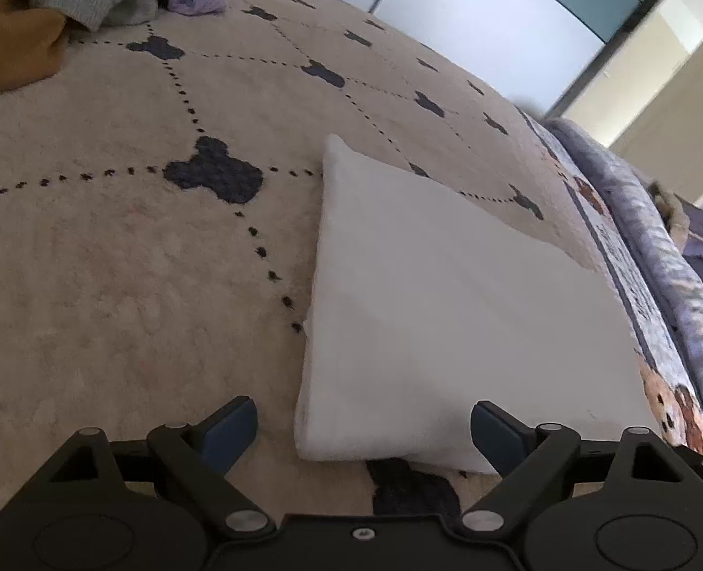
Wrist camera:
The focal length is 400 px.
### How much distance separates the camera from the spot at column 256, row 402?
about 156 millimetres

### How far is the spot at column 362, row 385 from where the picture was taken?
about 167 millimetres

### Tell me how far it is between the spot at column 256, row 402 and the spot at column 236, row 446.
about 37 millimetres

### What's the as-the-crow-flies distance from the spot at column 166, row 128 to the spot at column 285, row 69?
about 219 millimetres

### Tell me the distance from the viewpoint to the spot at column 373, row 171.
about 294 millimetres

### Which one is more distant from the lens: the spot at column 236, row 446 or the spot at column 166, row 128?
the spot at column 166, row 128

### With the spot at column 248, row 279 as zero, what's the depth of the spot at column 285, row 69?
about 211 millimetres

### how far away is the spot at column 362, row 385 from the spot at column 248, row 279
about 77 millimetres

